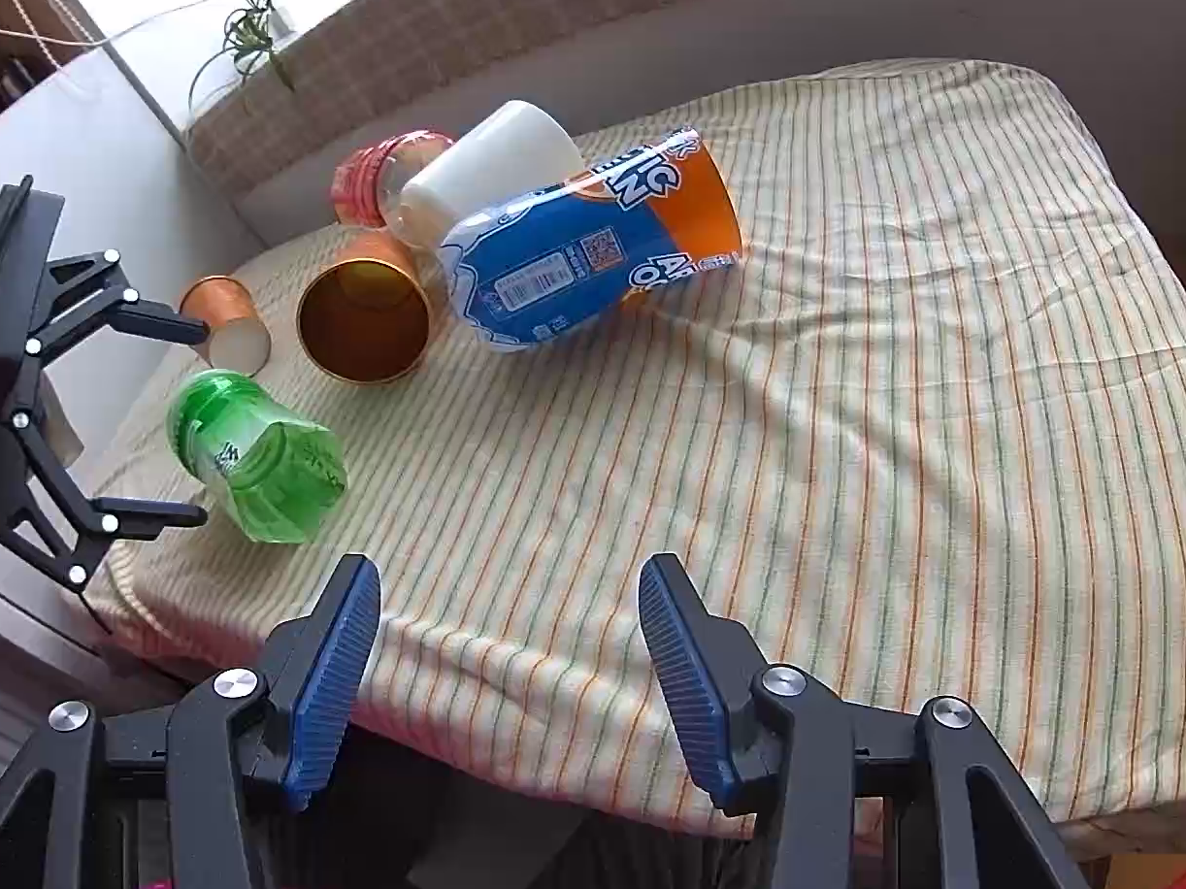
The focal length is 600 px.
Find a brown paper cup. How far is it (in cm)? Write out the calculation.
Pixel: (367, 312)
Edges: (322, 270), (420, 359)
Apparent size = √((420 − 322)² + (359 − 270)²) = 132 px
True size ≈ 7.2 cm
Distance from the camera = focal length × true size ÷ apparent size = 600 × 7.2 ÷ 132 = 32.7 cm
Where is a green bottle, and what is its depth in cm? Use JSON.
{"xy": [276, 470], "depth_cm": 25.0}
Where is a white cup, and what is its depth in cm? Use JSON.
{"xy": [518, 149], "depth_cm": 31.1}
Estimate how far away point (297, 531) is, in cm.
26.3
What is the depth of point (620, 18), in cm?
42.4
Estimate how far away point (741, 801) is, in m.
0.061
